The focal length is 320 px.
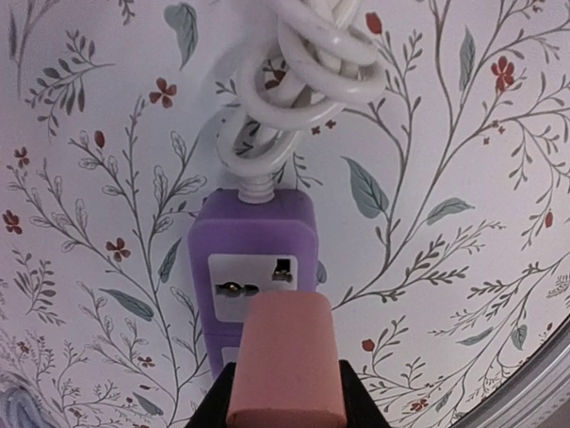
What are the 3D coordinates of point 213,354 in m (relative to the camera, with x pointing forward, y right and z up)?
(0.139, -0.034, -0.066)

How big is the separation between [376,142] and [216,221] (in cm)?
7.4

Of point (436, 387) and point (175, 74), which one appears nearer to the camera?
point (175, 74)

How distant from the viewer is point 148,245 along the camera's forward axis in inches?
5.93

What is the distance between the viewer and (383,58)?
0.382ft

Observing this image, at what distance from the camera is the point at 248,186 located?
12.1cm

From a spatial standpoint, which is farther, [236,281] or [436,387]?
[436,387]

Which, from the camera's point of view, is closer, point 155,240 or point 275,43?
point 275,43

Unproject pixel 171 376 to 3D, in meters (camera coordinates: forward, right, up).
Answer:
(0.191, -0.077, -0.111)

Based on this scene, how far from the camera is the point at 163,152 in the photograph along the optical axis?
132 millimetres

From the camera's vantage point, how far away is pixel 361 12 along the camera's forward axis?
0.109 meters

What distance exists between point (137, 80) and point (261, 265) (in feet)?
0.307

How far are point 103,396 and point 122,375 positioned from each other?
48 millimetres

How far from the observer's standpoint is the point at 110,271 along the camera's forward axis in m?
0.157

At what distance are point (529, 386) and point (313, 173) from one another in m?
0.294

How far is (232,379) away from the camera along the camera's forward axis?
0.081 metres

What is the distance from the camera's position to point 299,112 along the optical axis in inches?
3.76

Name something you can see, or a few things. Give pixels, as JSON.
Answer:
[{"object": "socket", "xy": [253, 288]}]
